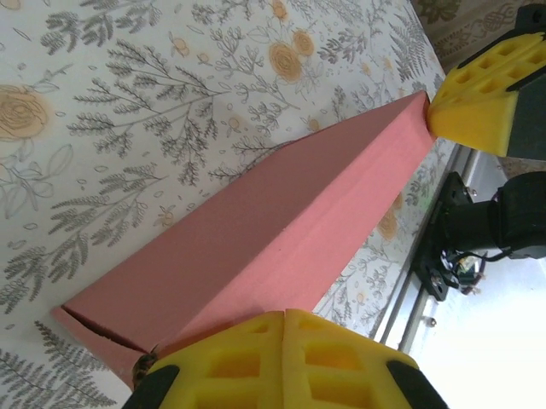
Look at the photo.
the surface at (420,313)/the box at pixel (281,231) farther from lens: The surface at (420,313)
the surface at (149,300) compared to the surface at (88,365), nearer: The surface at (149,300)
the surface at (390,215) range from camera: 38 cm
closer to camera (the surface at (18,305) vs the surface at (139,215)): The surface at (18,305)
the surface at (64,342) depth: 17 cm
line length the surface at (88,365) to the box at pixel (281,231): 15 cm
